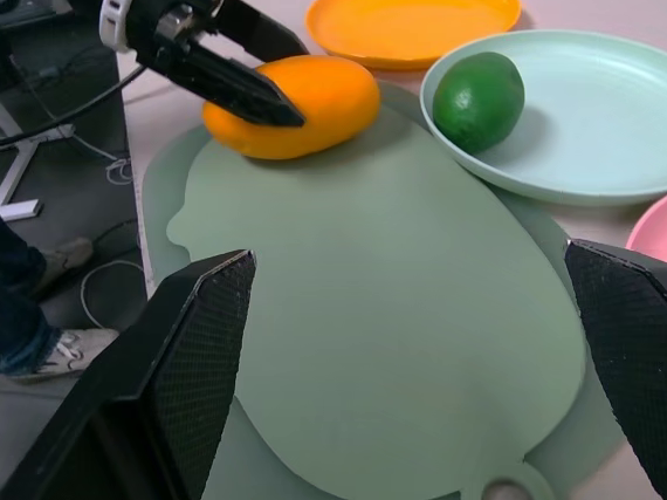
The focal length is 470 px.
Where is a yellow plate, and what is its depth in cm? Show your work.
Location: (412, 15)
Edges: (306, 20), (518, 20)
Size in pixels = 518 - 306 = 212 px
Real size: about 19.9 cm
Distance from the camera = focal length * real size / size in pixels = 470 * 19.9 / 212 = 44.1 cm
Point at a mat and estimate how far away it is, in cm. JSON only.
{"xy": [386, 348], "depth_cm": 21.1}
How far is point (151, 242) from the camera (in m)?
0.274
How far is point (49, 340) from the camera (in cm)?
95.5
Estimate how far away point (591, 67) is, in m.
0.351
